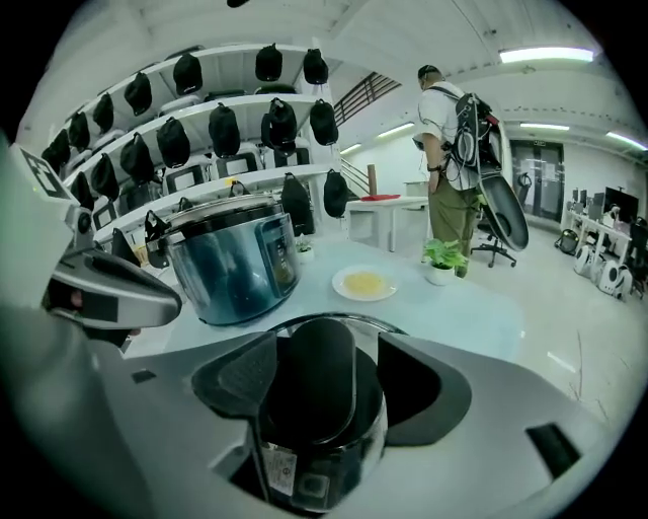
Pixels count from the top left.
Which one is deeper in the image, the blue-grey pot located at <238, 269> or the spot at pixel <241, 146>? the spot at pixel <241, 146>
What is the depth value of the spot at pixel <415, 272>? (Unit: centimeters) 34.0 centimeters
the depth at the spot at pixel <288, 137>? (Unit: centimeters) 63.3 centimeters
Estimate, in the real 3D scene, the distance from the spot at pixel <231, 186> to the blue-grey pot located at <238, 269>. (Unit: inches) 24.8 inches
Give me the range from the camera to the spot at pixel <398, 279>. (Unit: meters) 0.326 meters
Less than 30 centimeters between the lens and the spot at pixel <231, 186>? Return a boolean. false
